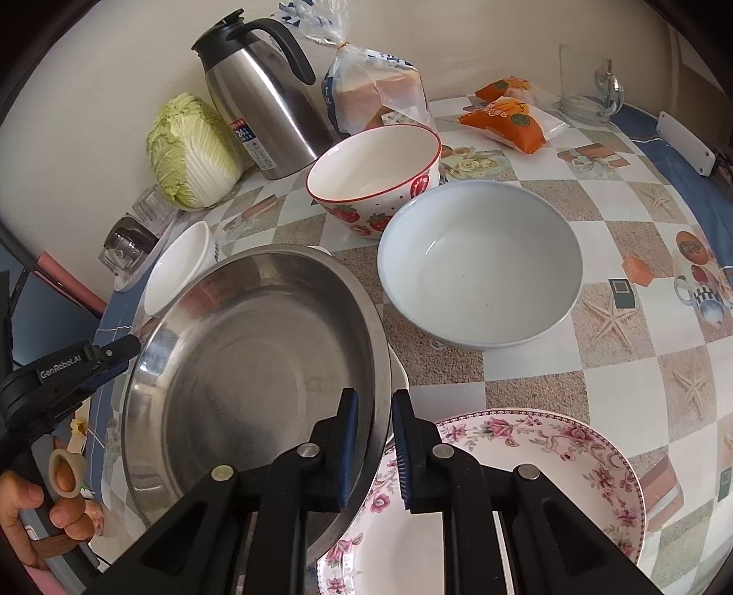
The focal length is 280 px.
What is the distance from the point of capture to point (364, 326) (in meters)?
0.137

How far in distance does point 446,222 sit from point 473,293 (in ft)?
0.165

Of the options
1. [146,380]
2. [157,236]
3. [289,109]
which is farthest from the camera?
[157,236]

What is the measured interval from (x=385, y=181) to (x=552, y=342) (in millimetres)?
213

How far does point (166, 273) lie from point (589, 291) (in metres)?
0.425

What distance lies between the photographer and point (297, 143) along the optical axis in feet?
1.077

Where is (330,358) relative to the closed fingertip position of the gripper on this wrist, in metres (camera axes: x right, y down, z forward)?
(-0.025, -0.016, 0.033)

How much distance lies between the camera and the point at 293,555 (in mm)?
41

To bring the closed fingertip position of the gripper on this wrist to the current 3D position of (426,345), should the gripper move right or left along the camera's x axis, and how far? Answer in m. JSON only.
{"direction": "right", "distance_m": 0.035}

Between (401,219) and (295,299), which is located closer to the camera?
(401,219)

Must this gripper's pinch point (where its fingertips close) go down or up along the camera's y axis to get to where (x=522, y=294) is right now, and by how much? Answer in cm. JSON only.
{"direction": "up", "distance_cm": 5.4}

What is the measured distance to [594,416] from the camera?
122 millimetres

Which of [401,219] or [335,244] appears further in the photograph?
[335,244]

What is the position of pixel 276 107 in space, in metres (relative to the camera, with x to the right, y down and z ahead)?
(-0.125, -0.284, 0.276)

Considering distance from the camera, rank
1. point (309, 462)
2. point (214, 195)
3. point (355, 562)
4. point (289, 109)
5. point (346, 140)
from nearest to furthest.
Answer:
point (309, 462), point (355, 562), point (346, 140), point (289, 109), point (214, 195)

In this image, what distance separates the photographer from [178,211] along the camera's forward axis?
0.468 m

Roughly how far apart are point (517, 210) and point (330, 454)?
0.580ft

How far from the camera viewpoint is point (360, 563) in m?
0.120

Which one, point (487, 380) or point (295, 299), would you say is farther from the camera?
point (295, 299)

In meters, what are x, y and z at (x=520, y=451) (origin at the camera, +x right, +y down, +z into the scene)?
(0.080, 0.069, 0.125)

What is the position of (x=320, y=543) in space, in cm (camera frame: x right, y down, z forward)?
(-2.1, 8.9, 8.6)

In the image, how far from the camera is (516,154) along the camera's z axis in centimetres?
23.5

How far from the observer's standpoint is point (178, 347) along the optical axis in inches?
8.08

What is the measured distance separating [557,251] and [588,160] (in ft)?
0.649

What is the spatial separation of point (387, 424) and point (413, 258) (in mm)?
103

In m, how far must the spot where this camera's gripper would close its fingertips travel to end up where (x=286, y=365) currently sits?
0.073

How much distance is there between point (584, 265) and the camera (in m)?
0.163
